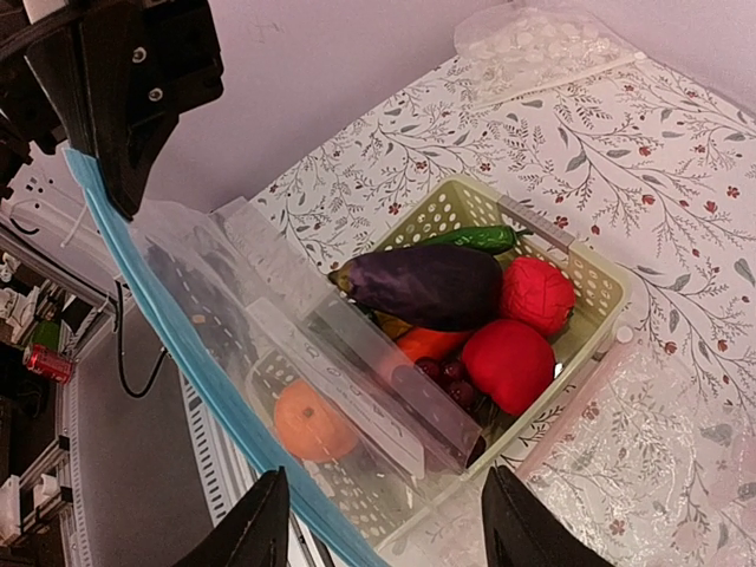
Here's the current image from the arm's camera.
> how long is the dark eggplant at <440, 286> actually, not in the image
The length of the dark eggplant at <440, 286> is about 135 millimetres.
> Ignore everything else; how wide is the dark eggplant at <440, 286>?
From the image, the width of the dark eggplant at <440, 286> is estimated at 63 millimetres.
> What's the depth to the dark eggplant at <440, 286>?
The distance between the lens and the dark eggplant at <440, 286> is 307 millimetres.
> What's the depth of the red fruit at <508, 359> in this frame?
The red fruit at <508, 359> is at a depth of 279 millimetres.
